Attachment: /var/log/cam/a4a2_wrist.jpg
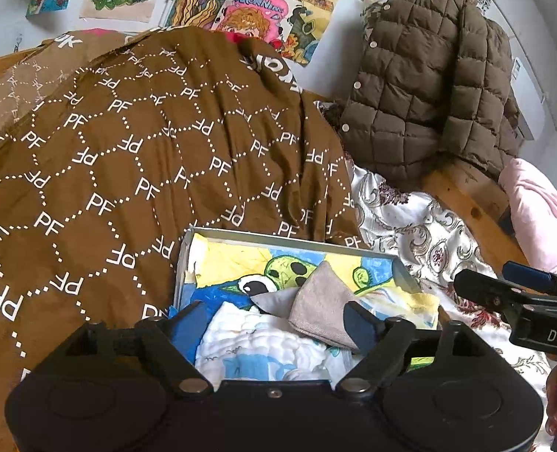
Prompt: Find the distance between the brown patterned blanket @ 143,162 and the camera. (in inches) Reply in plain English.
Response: It's roughly 13.0 in from the lens.

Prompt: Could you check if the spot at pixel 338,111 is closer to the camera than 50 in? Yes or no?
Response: yes

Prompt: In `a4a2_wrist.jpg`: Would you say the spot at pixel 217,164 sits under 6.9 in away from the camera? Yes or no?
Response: no

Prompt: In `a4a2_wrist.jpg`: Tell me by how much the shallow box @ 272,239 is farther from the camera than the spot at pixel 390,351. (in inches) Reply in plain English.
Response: by 12.6 in

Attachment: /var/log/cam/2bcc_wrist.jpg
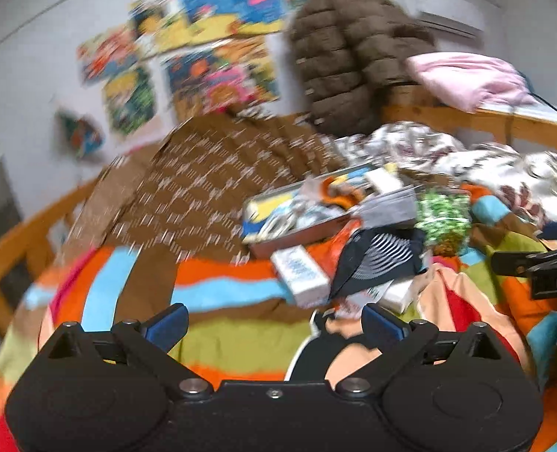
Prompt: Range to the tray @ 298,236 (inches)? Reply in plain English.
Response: Estimated at 18.9 in.

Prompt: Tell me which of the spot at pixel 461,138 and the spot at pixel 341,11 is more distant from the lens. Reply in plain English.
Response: It would be the spot at pixel 341,11.

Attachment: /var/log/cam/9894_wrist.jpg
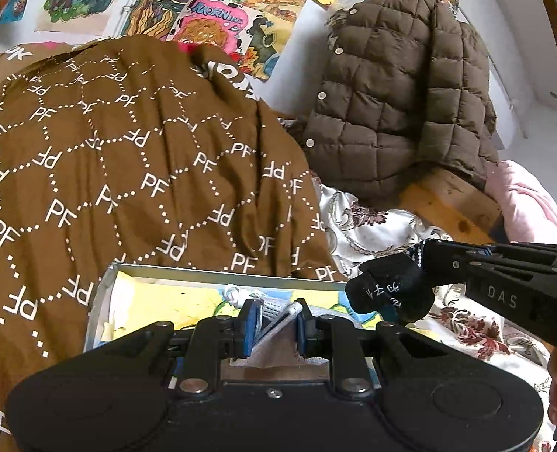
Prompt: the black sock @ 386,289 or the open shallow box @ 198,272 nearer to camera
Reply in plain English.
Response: Looks like the black sock.

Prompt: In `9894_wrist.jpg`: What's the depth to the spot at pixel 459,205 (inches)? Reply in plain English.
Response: Maybe 19.9 in.

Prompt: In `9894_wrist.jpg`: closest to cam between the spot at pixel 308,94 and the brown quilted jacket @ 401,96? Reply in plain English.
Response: The brown quilted jacket @ 401,96, by the look of it.

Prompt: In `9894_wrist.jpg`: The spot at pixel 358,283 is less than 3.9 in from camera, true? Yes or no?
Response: no

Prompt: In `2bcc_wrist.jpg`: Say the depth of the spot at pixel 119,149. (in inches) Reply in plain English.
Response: I'd estimate 44.8 in.

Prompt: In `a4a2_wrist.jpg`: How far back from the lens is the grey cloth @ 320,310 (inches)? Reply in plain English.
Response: It's roughly 10.8 in from the lens.

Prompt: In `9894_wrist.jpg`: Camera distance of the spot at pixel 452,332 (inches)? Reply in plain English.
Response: Estimated at 13.7 in.

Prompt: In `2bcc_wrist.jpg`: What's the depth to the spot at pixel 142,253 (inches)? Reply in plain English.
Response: The camera is 17.0 in from the spot at pixel 142,253.

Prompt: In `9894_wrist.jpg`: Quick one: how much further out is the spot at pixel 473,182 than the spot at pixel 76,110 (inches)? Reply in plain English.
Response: About 9.3 in.

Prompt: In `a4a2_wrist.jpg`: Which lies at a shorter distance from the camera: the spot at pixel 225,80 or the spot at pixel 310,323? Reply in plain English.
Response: Pretty sure it's the spot at pixel 310,323.

